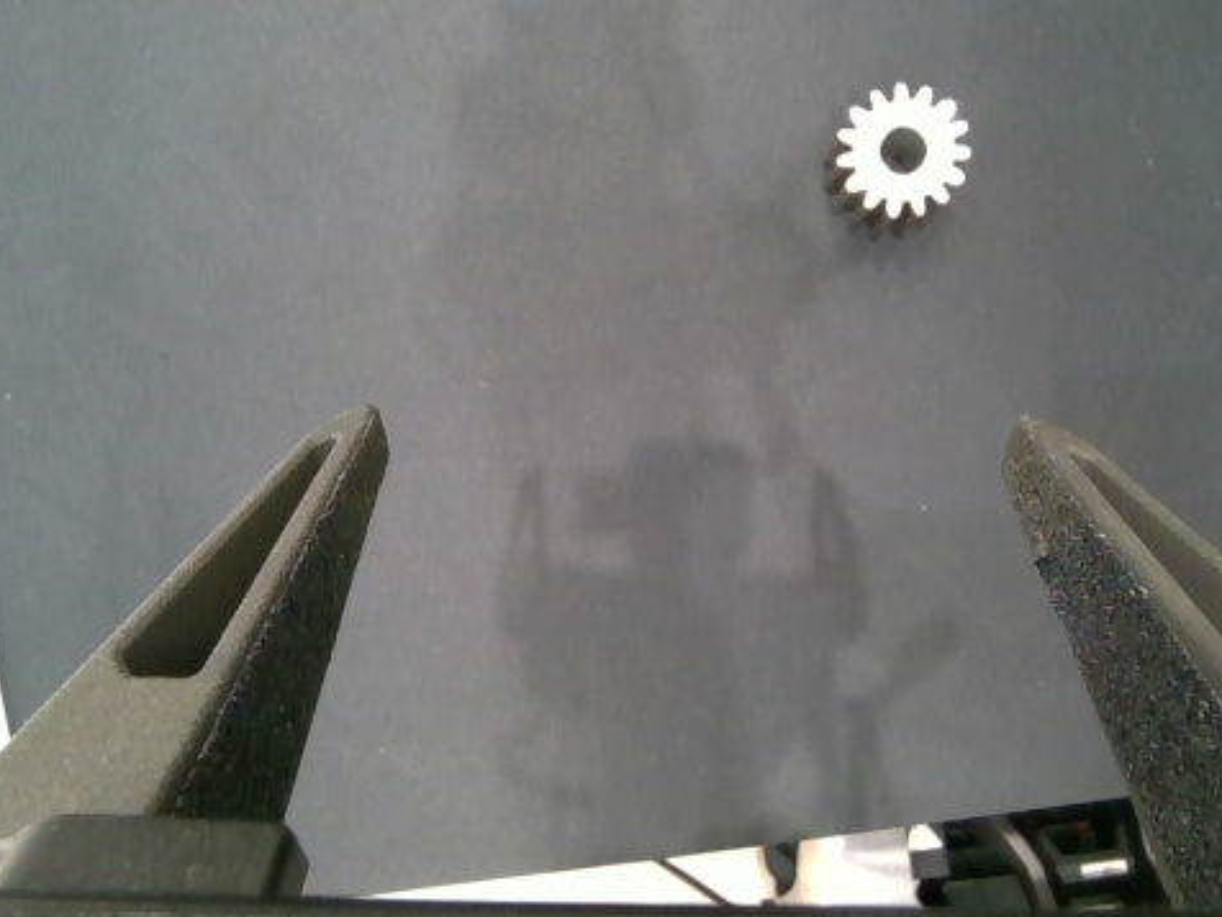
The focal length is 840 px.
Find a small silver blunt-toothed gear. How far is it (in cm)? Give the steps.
Position in the image: (897, 155)
Edges: (852, 107), (946, 202)
Size in pixels = √((946 - 852)² + (202 - 107)²) = 134 px
Real size ≈ 4.3 cm
Depth = focal length · real size / size in pixels = 840 · 4.3 / 134 = 27.0 cm
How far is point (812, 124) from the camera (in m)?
0.290
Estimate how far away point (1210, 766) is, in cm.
7.9
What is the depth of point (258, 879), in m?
0.060
